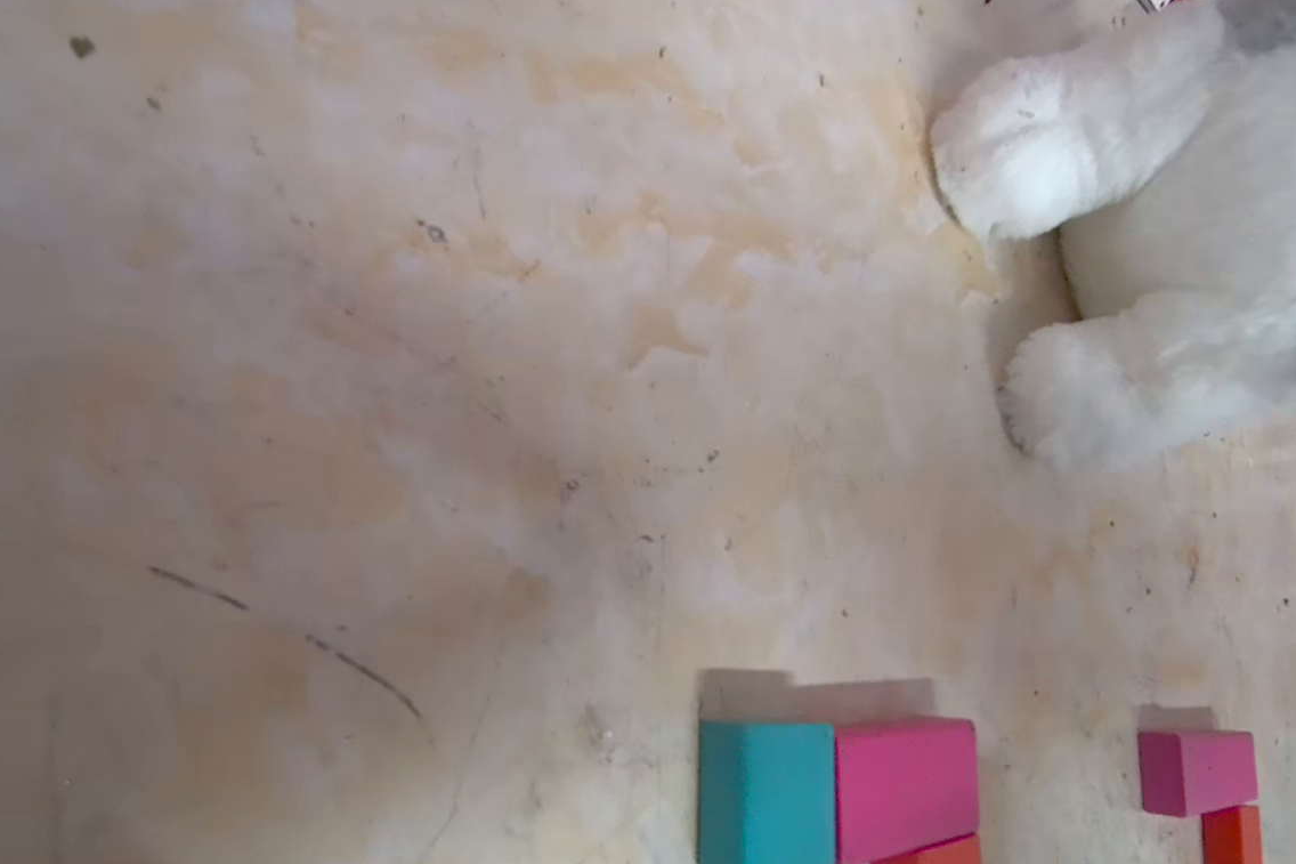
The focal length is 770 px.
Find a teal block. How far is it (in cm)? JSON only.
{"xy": [763, 761], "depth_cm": 16.2}
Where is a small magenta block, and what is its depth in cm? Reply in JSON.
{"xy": [1197, 766], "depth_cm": 30.5}
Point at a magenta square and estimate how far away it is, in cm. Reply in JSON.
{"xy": [907, 766], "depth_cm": 19.1}
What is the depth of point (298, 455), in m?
0.124
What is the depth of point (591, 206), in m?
0.166
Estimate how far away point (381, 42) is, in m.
0.141
